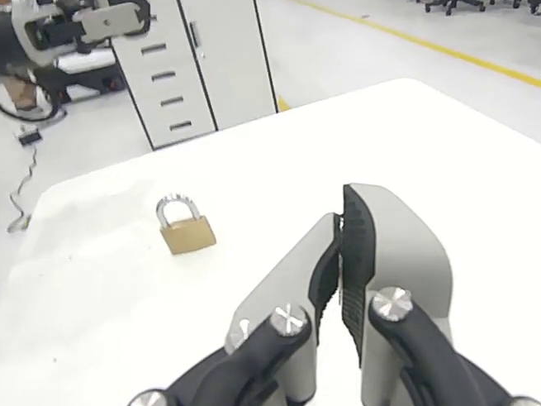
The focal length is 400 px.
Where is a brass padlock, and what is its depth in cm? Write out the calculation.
Location: (188, 235)
Endpoints: (161, 233), (202, 215)
Apparent span = √((202 - 161)² + (233 - 215)²) = 45 px
Physical span ≈ 4.2 cm
Distance from the camera = focal length × physical span / apparent span = 400 × 4.2 / 45 = 37.3 cm
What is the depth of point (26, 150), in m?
2.66
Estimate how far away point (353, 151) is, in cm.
49.1
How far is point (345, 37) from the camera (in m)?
3.66
